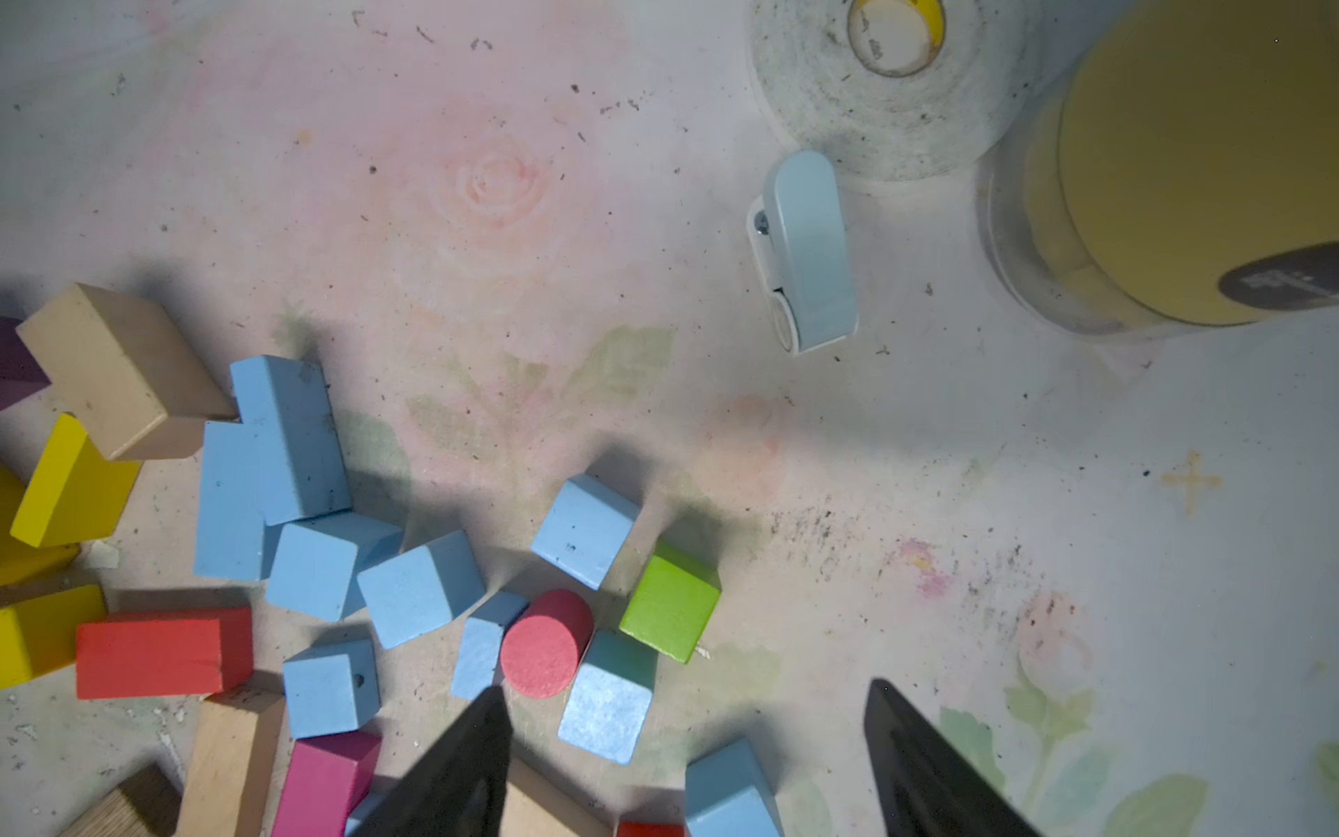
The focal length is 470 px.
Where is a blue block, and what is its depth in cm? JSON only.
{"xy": [588, 524], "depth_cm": 18.1}
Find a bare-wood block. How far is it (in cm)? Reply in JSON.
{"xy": [239, 727], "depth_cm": 19.7}
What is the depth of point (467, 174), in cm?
21.1
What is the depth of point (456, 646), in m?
0.21
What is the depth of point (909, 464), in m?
0.21
